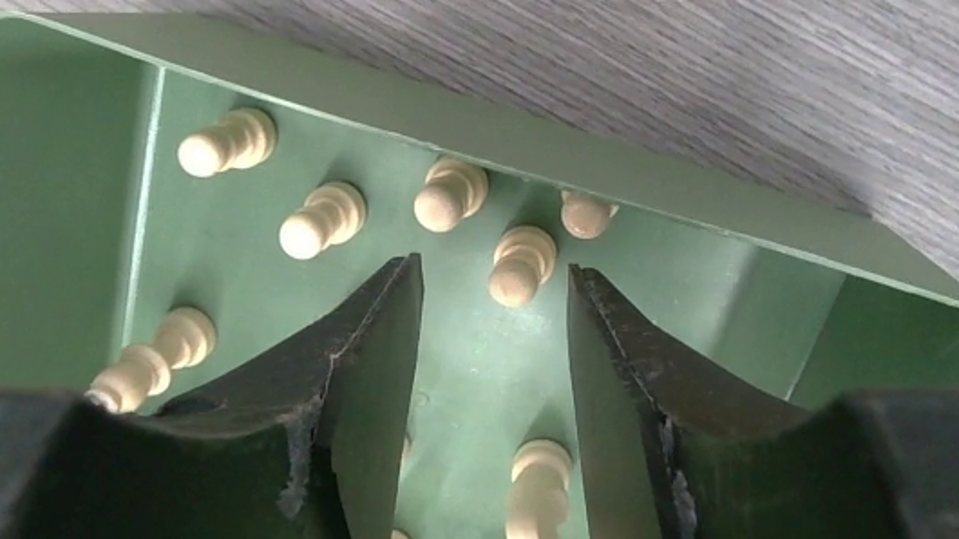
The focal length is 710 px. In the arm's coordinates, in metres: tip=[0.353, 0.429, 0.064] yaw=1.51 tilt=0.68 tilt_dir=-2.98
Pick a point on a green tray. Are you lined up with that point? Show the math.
Green tray: at (85, 232)
Where the gripper would land if it went straight down: (503, 258)
Offset right in the image ≈ -0.113 m
Offset up in the image ≈ -0.001 m
Image right, in the arm's axes = (cos(yaw), sin(yaw)) = (cos(1.51), sin(1.51)) = (0.061, 0.998)
Image up, in the arm's axes = (-sin(yaw), cos(yaw)) = (-0.998, 0.061)
Move = offset right · image right + offset up · image up = -0.113 · (0.061, 0.998) + (-0.001) · (-0.998, 0.061) = (-0.006, -0.113) m
New position = tip + move = (0.353, 0.429) + (-0.006, -0.113) = (0.347, 0.316) m
Length of the move = √((-0.006)² + (-0.113)²) = 0.113 m
Lined up (within 0.02 m)? 0.113 ≥ 0.02, so no
